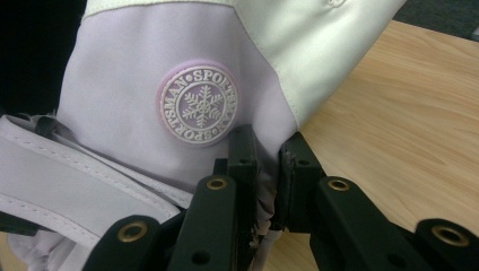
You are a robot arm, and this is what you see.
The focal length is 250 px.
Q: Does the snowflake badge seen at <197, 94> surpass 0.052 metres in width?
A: No
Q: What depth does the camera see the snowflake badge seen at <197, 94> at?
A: 8.9 centimetres
